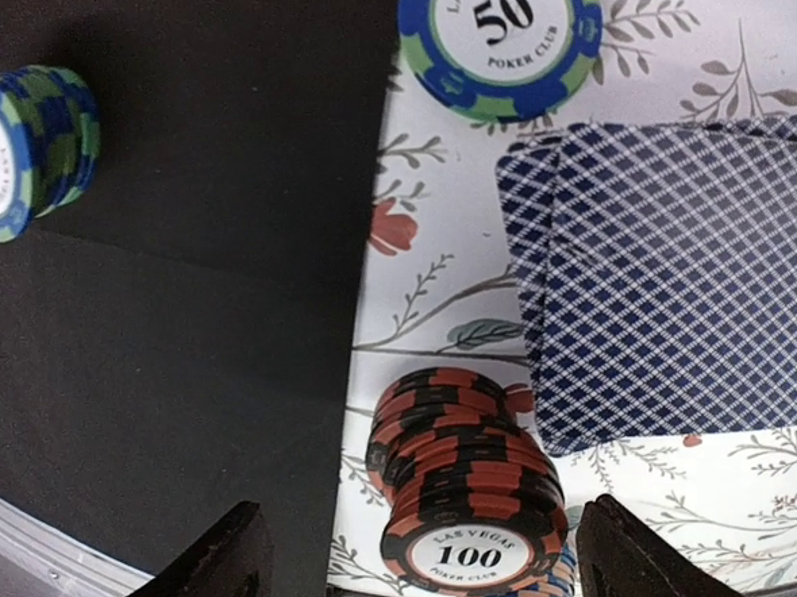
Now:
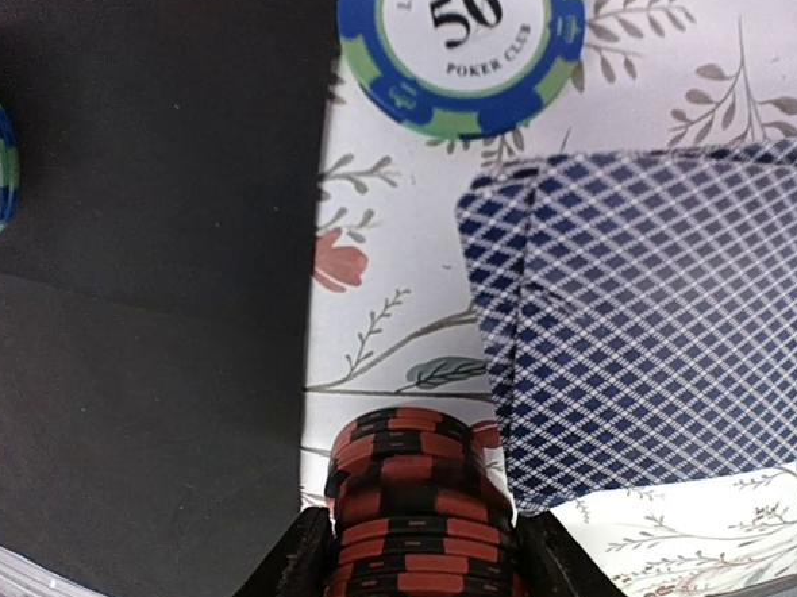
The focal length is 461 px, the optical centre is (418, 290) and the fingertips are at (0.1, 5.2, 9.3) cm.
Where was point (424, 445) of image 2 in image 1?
[461, 397]
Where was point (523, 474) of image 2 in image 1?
[551, 416]
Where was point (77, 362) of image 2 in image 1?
[140, 322]
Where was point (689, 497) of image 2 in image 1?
[709, 478]
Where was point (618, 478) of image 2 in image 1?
[637, 426]
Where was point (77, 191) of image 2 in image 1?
[155, 160]
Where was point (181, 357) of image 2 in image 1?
[242, 316]
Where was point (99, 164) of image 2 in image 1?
[177, 136]
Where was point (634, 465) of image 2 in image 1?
[651, 413]
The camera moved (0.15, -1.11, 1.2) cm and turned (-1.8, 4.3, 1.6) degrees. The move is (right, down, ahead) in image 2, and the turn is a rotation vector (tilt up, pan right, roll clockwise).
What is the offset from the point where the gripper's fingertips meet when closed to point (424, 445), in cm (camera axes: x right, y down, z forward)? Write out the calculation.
In image 1: (461, 397)
Lens distortion: small
Without the rotation = (461, 397) rotated by (1.8, -4.3, -1.6) degrees = (429, 381)
Disparity in y = 381 − 445 = -64 px
Pixels from centre = 381 − 290 = 91 px
Depth = (focal length × move down − pixels from centre × move ahead) / disparity = (461 × (-1.11) − 91 × 1.2) / (-64) = (-511.71 − 109.2) / (-64) = -620.91 / (-64) = 9.7 cm
Right of the camera = (x − centre x) × depth / focal length = (424 − 418) × 9.7 / 461 = 0.1 cm
Down from the camera = (y − centre y) × depth / focal length = (445 − 290) × 9.7 / 461 = 3.3 cm
Offset = (right, down, depth) − fingertips = (0.1, 3.3, 9.7) − (0.1, 5.2, 9.3) = (0.0, -1.9, 0.4) cm
Between the fingers? maybe
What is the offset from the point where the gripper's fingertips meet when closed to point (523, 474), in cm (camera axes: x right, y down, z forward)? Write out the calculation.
In image 1: (551, 416)
Lens distortion: large, but it mostly cancels out here
Without the rotation = (551, 416) rotated by (1.8, -4.3, -1.6) degrees = (517, 395)
Disparity in y = 395 − 474 = -79 px
Pixels from centre = 395 − 290 = 105 px
Depth = (focal length × move down − pixels from centre × move ahead) / disparity = (461 × (-1.11) − 105 × 1.2) / (-79) = (-511.71 − 126) / (-79) = -637.71 / (-79) = 8.1 cm
Right of the camera ≈ 2.0 cm
Down from the camera ≈ 3.5 cm
Offset = (right, down, depth) − fingertips = (2.0, 3.5, 8.1) − (0.1, 5.2, 9.3) = (1.9, -1.7, -1.2) cm
Between the fingers? no
